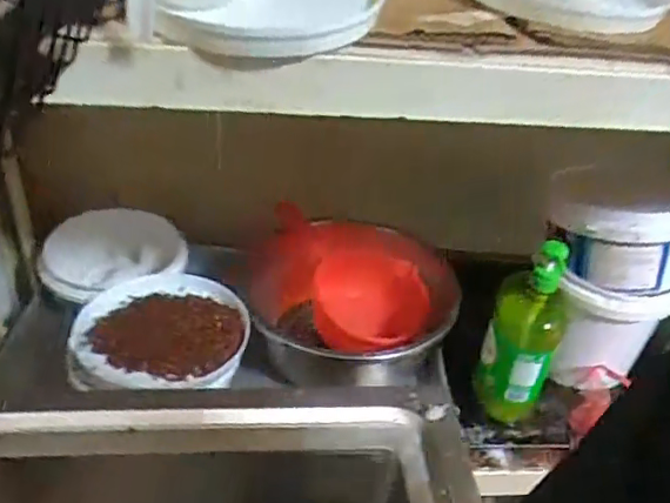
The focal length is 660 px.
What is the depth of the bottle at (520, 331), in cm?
88.9
